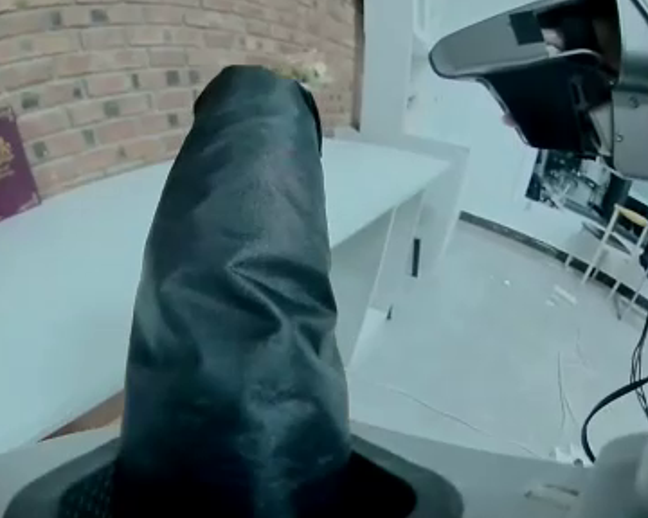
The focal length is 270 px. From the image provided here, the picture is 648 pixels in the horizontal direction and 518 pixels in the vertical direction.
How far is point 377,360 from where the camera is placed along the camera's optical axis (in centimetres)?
110.3

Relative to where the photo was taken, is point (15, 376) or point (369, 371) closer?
point (15, 376)

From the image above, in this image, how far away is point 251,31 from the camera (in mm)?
774

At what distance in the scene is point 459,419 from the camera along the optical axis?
0.918 meters

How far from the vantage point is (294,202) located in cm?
9.4

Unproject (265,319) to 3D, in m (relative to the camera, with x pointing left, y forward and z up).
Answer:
(0.016, 0.074, -0.017)

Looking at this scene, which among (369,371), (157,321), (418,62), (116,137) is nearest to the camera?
(157,321)

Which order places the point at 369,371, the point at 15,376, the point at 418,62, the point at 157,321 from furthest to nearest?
the point at 418,62 > the point at 369,371 > the point at 15,376 > the point at 157,321

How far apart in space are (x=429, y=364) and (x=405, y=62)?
1.417 metres

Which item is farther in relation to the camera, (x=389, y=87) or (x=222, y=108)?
(x=389, y=87)

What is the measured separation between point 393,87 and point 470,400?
1479mm

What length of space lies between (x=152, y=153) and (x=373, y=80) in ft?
4.162

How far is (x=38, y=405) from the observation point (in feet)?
0.305

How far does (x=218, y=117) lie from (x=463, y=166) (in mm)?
1520

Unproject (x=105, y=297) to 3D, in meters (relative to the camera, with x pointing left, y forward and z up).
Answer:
(0.190, 0.187, -0.032)

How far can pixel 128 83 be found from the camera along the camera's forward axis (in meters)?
0.505

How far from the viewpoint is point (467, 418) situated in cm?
92.9

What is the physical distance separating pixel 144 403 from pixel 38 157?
2.281 ft

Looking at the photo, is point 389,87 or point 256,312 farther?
point 389,87

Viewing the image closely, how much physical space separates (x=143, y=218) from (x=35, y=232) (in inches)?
7.81

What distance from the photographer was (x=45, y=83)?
335mm

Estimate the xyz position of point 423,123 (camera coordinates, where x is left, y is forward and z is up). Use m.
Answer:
(-0.776, 2.003, 1.001)

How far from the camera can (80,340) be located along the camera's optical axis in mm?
143
